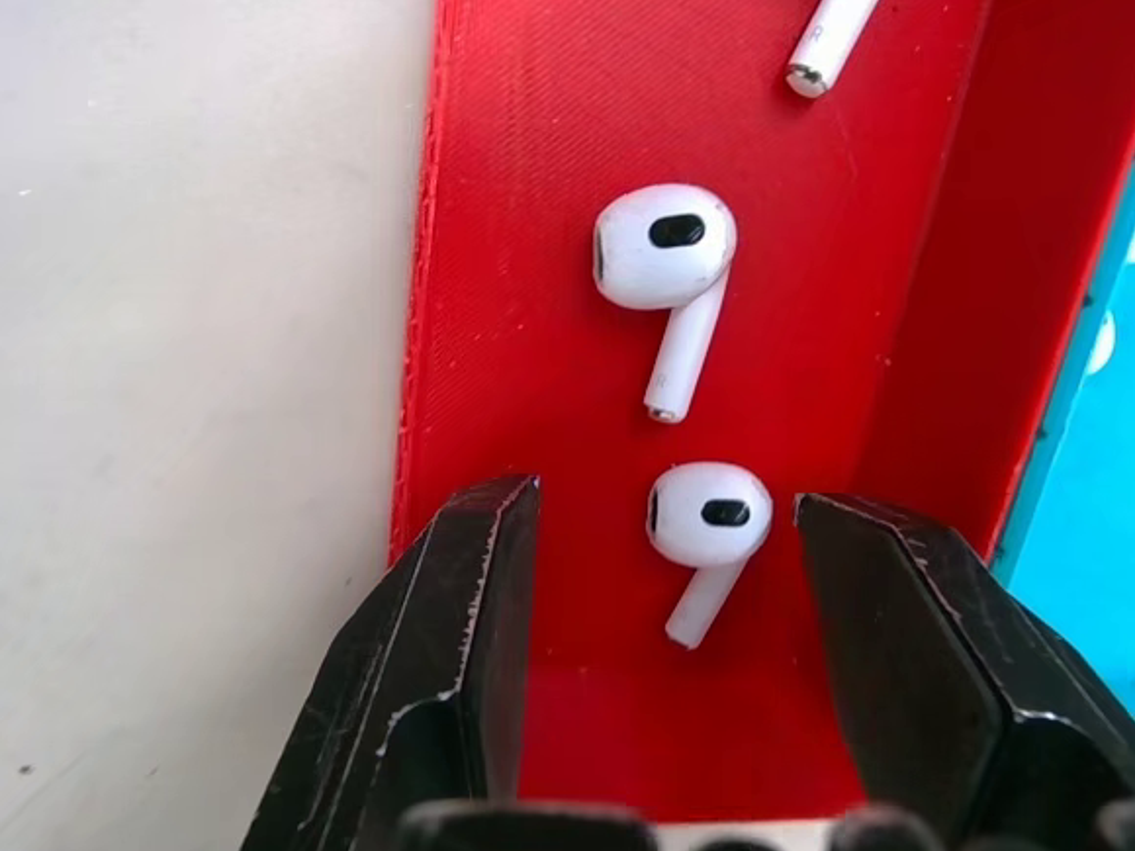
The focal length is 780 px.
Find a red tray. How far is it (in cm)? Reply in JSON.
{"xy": [924, 212], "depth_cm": 10.8}
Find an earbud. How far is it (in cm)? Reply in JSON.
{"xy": [668, 235], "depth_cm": 9.1}
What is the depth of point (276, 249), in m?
0.096
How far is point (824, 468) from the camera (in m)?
0.118
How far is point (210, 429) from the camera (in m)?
0.101
